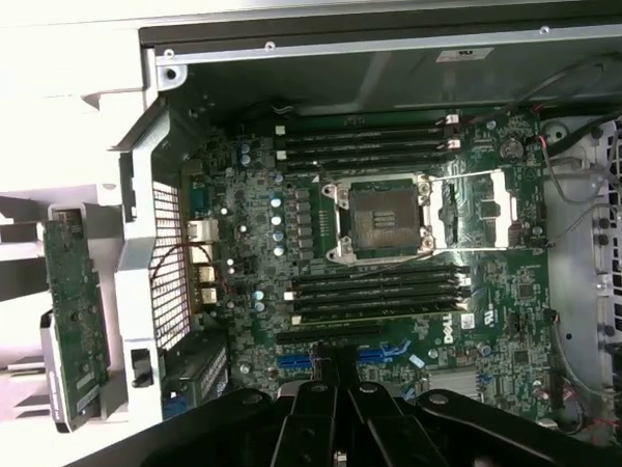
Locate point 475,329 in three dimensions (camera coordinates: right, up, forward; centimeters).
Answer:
(14.4, -8.4, 35.6)

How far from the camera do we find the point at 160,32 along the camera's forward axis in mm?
200

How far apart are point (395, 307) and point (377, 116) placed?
0.165m

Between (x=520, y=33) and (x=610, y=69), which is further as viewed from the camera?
(x=610, y=69)

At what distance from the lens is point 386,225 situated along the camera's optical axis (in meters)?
0.351

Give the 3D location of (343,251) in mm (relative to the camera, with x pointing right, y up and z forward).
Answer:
(28, -16, 349)

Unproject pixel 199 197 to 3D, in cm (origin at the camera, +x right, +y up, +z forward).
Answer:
(-9.3, 3.0, 34.3)

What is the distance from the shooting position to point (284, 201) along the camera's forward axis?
1.151 ft

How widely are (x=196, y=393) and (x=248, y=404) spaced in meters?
0.170

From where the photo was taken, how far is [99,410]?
0.331 m

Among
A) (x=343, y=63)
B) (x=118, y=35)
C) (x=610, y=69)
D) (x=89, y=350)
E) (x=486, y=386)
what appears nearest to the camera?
(x=118, y=35)

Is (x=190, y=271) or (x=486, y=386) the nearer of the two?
(x=190, y=271)

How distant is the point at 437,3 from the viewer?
0.664ft

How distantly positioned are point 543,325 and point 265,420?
34.0 centimetres

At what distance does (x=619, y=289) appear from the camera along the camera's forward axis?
14.05 inches

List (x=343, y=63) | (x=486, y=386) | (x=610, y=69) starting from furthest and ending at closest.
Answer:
(x=486, y=386)
(x=610, y=69)
(x=343, y=63)

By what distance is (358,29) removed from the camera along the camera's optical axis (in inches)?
7.96

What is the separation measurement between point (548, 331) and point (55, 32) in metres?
0.415

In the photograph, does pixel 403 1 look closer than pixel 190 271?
Yes

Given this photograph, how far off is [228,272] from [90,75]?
0.617ft

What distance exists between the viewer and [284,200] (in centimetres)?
35.1

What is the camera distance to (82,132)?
0.368 meters

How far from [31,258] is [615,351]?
47.6 centimetres
